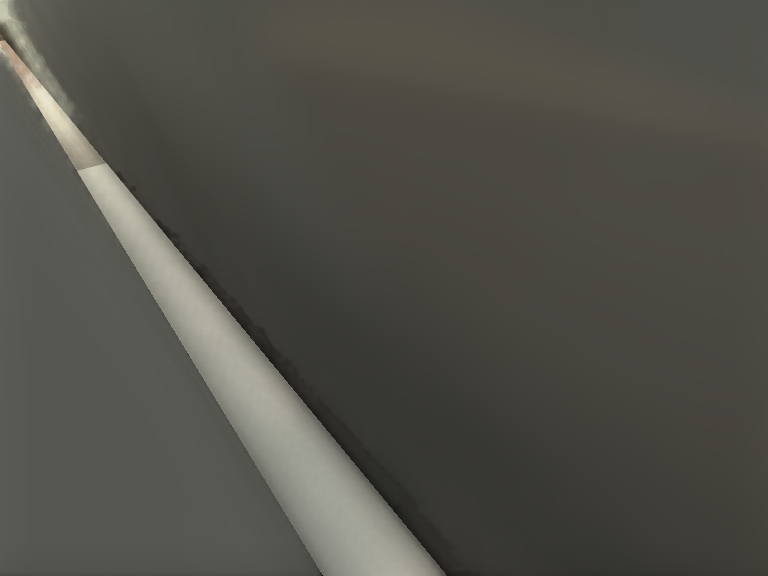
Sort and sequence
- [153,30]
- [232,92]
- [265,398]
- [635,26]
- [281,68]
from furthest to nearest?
[265,398]
[153,30]
[232,92]
[281,68]
[635,26]

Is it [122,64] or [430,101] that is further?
[122,64]

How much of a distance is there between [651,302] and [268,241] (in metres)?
0.208

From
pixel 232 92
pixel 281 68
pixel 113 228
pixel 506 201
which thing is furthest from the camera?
pixel 113 228

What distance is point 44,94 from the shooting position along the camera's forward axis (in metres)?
1.931

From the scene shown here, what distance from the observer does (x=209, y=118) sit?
0.652ft

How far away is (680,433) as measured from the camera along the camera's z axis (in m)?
0.074

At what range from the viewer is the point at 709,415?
0.068 metres

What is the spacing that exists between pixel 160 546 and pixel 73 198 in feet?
0.804

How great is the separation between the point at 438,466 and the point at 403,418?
0.032 metres

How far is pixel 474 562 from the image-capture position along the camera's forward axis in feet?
0.736

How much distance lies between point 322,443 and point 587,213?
0.392 meters

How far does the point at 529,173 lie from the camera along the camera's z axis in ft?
0.235

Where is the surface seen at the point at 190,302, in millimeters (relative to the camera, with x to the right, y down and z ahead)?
(-327, 24, 578)

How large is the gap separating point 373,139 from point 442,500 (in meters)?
0.212

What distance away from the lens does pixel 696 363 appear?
65 mm

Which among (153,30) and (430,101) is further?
(153,30)

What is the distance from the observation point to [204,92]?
0.608ft

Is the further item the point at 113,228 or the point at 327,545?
the point at 113,228

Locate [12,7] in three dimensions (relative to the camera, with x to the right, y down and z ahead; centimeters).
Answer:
(-99.5, -75.1, 91.6)

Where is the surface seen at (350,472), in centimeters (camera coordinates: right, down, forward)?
(-3.6, 19.7, 36.6)

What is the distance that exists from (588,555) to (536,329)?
9.6cm

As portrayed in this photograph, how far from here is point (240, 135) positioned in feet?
0.579
